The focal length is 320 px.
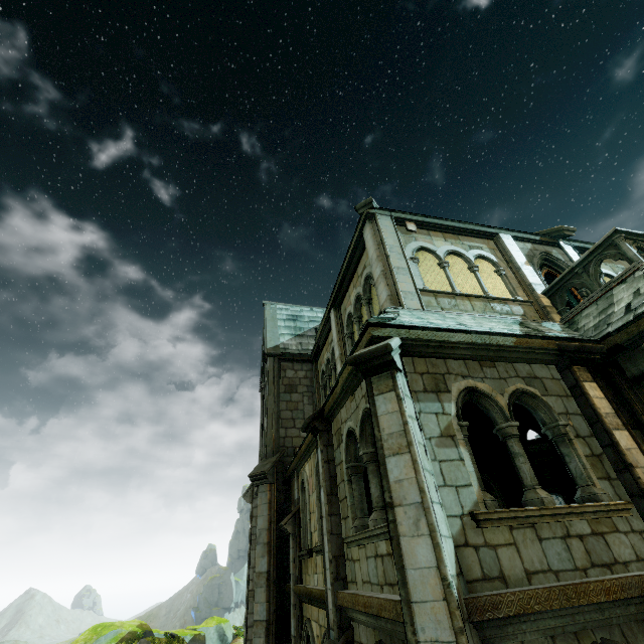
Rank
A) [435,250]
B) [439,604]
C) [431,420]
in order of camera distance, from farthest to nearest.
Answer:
[435,250]
[431,420]
[439,604]

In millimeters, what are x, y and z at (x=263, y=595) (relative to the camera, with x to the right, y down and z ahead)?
(-1921, 8915, 10508)

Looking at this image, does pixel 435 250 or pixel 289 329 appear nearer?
pixel 435 250

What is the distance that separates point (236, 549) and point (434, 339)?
8715cm

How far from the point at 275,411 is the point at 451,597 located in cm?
1192

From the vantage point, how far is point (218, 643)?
2938 cm

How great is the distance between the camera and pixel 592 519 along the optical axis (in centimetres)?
448

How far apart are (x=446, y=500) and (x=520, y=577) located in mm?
1102

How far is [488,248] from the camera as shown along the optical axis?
10406 mm

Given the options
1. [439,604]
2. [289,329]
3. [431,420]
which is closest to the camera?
[439,604]

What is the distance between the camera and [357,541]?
5.54m

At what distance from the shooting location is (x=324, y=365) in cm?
1471

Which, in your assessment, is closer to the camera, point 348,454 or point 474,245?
point 348,454

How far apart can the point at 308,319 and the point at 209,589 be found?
73319mm

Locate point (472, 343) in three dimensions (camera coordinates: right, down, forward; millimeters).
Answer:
(2630, 378, 5629)

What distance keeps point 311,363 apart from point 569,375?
1198cm

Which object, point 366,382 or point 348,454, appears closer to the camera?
point 366,382

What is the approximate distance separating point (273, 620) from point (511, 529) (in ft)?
32.3

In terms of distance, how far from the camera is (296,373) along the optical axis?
1614 centimetres

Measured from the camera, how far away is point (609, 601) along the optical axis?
3.70m

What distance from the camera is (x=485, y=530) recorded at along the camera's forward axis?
4.07 m

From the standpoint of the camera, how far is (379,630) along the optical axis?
4.57m

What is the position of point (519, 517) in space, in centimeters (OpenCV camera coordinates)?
(258, 255, 420)
